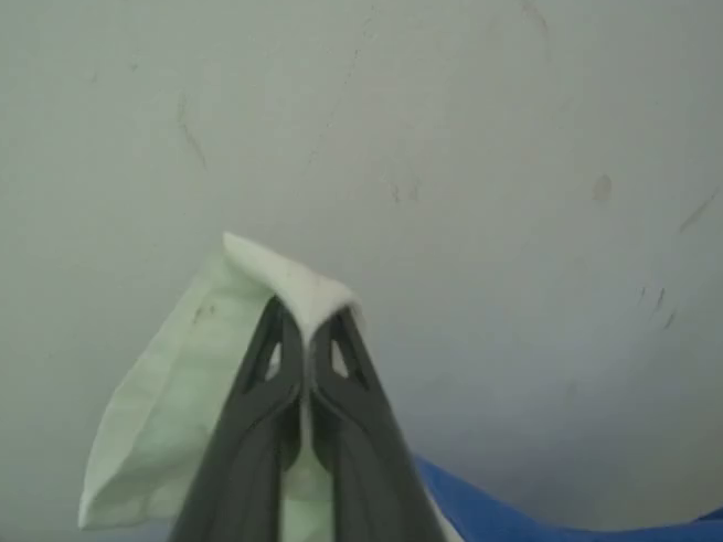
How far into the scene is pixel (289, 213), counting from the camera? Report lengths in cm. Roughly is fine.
About 23 cm.
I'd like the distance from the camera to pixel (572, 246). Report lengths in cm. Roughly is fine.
It's 27 cm away.
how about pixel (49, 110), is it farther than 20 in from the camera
No.
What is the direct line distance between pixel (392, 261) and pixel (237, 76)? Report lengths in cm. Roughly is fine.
11 cm or so.
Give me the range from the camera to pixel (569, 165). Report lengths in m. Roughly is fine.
0.25 m.
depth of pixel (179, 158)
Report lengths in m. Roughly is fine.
Pixel (179, 158) sits about 0.21 m away.
